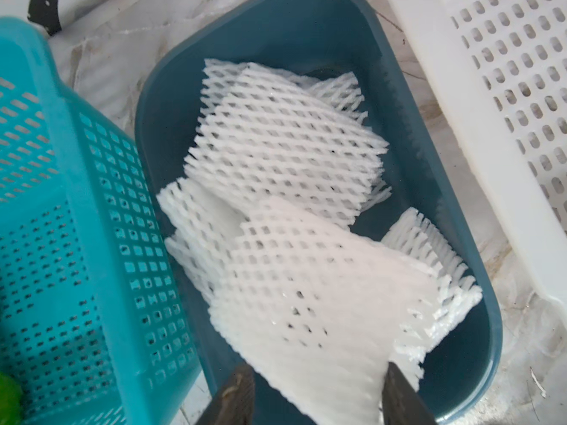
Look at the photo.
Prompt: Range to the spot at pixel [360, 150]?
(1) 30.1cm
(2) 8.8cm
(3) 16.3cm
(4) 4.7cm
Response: 3

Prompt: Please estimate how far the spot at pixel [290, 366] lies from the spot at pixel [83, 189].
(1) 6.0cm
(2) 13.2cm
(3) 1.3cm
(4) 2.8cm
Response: 2

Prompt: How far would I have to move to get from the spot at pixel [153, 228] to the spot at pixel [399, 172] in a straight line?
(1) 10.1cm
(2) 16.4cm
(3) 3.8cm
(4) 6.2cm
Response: 2

